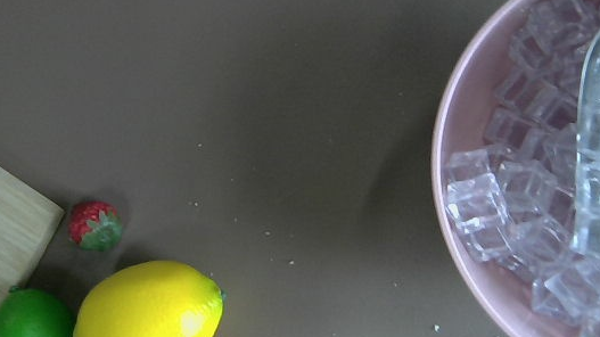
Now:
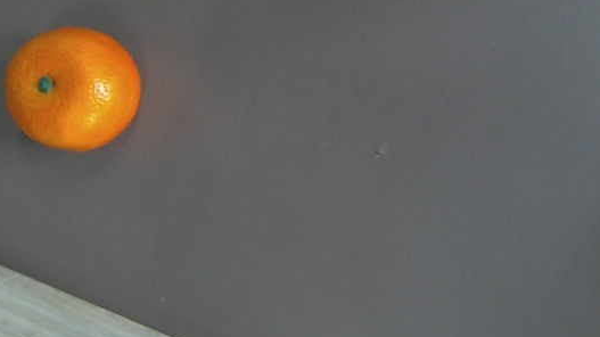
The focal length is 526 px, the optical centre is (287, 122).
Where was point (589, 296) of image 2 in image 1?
[190, 92]
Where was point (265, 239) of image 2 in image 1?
out of view
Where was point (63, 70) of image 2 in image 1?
out of view
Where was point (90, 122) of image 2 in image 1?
out of view
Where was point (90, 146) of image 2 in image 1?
out of view
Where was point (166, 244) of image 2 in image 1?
out of view
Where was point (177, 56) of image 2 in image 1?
out of view
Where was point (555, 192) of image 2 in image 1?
[181, 4]
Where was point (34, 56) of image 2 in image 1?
out of view
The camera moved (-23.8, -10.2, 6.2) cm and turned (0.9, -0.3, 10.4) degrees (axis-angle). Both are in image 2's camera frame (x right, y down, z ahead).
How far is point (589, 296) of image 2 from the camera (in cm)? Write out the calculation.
Same point in image 1: (190, 92)
Lens distortion: small
Without the rotation = (190, 92) rotated by (-0.9, 0.3, -10.4) degrees = (190, 118)
Disparity in x = 190 - 589 = -399 px
Pixels from centre = 190 - 287 = -97 px
Depth = (focal length * move right - pixels from centre * move ahead) / disparity = (526 * (-23.8) - (-97) * 6.2) / (-399) = (-12518.8 - (-601.4)) / (-399) = -11917.4 / (-399) = 29.9 cm
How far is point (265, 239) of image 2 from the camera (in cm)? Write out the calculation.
Same point in image 1: out of view, so can't triangulate
Estimated depth ~ 32.4 cm
